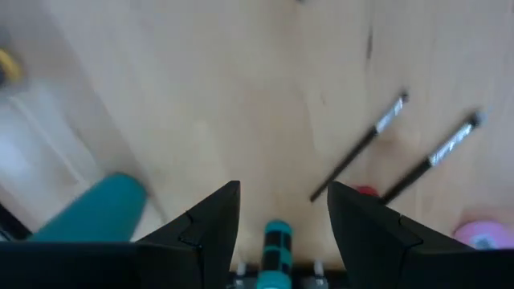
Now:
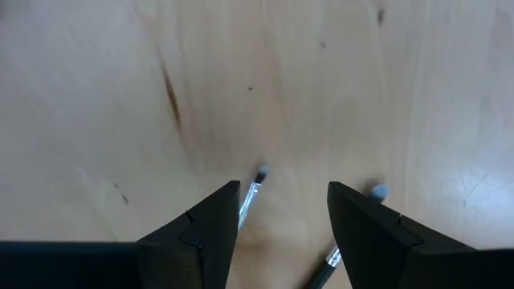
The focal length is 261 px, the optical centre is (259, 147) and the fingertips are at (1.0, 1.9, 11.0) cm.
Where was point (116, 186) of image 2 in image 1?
[320, 94]
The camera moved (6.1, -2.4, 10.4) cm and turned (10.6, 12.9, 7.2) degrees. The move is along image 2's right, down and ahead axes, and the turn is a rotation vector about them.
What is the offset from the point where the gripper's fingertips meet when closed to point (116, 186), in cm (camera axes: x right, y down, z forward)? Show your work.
Match in image 1: (320, 94)
Lens distortion: small
Corrected for the turn = (320, 94) rotated by (-10.6, -12.9, -7.2) degrees = (256, 140)
Parallax in x = 256 − 116 = 140 px
Pixels from centre = 256 − 259 = -3 px
Depth = (focal length × move right − pixels from centre × move ahead) / parallax = (261 × 6.1 − (-3) × 10.4) / 140 = (1592.1 − (-31.2)) / 140 = 1623.3 / 140 = 11.6 cm
Right of the camera = (x − centre x) × depth / focal length = (116 − 259) × 11.6 / 261 = -6.4 cm
Down from the camera = (y − centre y) × depth / focal length = (186 − 147) × 11.6 / 261 = 1.7 cm
From the fingertips = (right, down, depth) − fingertips = (-6.4, 1.7, 11.6) − (1.0, 1.9, 11.0) = (-7.4, -0.2, 0.6) cm
Would the fingertips close on that exact spot? no
